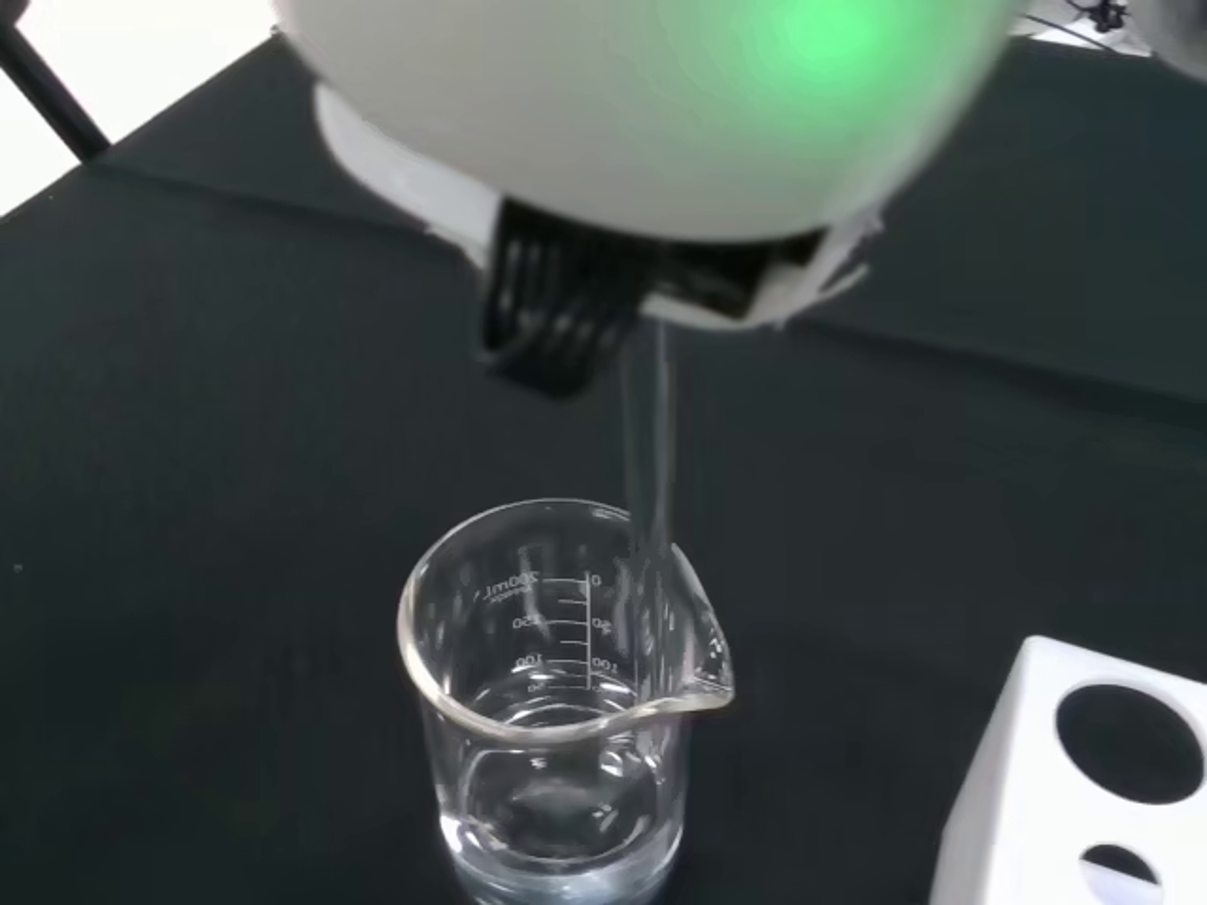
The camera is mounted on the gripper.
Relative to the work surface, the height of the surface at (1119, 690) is 0.080 m.
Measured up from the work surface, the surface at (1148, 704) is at 0.079 m.
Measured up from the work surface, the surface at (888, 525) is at 0.000 m.
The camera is 0.289 m above the work surface.
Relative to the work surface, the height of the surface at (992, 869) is 0.079 m.
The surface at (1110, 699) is 0.079 m above the work surface.
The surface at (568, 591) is 0.068 m above the work surface.
